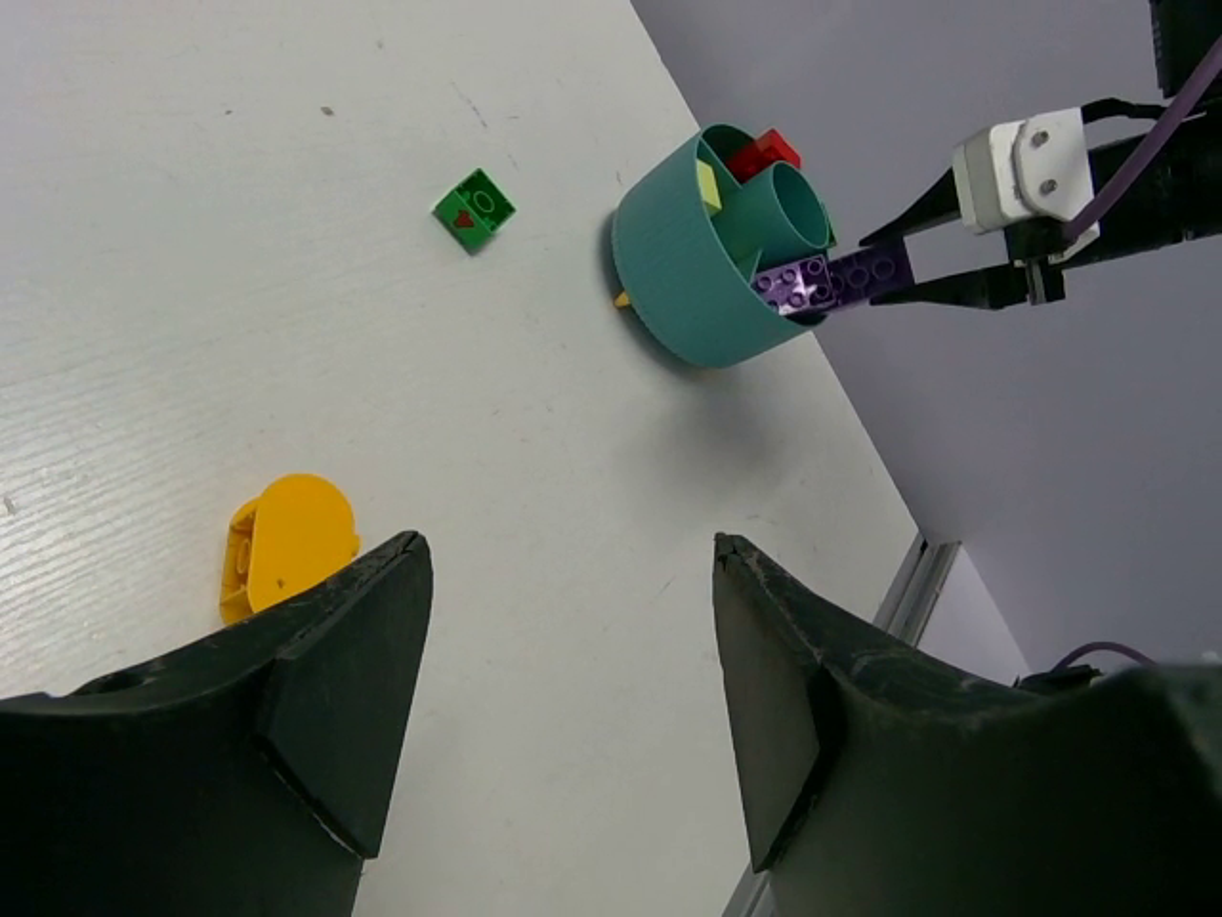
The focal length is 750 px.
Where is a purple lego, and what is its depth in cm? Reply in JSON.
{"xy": [871, 272], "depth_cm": 46.6}
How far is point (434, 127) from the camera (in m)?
0.445
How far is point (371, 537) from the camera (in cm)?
33.6
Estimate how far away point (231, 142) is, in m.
0.348
